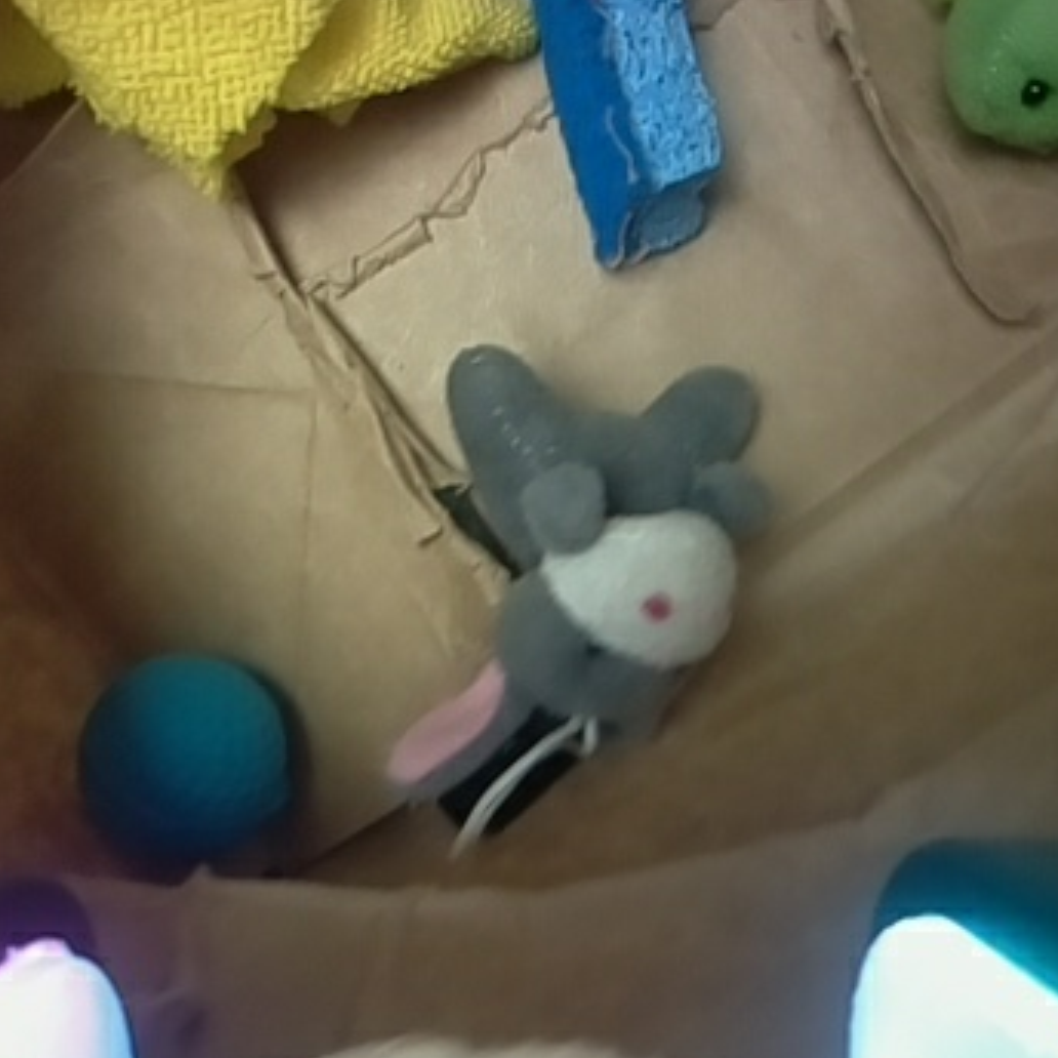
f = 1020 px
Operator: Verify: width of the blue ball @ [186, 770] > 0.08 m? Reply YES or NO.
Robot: NO.
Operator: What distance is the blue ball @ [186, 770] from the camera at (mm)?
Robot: Around 188 mm.
